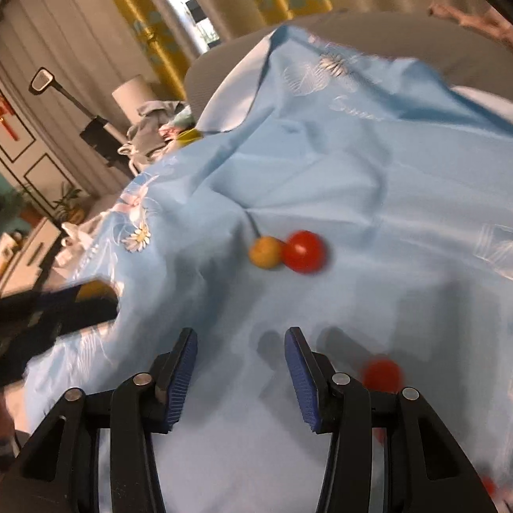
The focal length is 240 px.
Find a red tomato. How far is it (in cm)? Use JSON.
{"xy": [304, 250], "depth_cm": 16.7}
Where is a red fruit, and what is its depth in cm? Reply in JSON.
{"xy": [381, 375], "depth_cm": 10.4}
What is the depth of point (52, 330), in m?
0.093
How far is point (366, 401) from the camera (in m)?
0.064
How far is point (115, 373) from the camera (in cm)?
19.5
